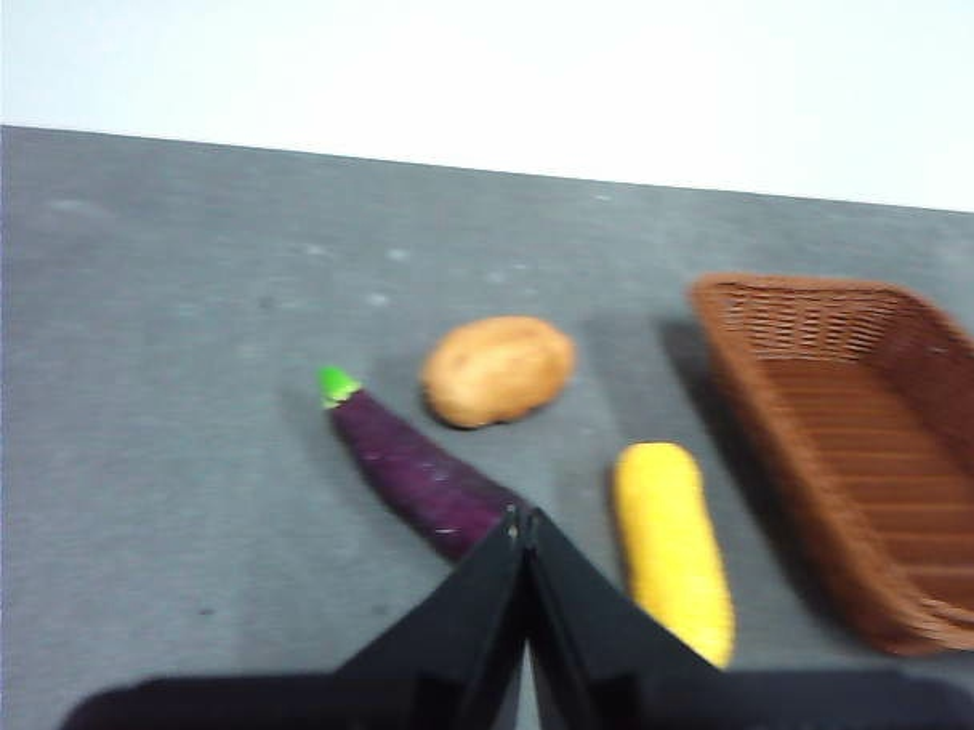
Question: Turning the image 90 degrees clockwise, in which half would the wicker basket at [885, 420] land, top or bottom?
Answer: Bottom.

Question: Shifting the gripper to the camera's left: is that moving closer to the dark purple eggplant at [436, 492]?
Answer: Yes.

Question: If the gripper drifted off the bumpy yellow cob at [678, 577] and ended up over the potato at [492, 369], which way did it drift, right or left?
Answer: Left.

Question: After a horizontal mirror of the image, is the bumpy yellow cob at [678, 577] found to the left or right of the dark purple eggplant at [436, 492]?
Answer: Left.

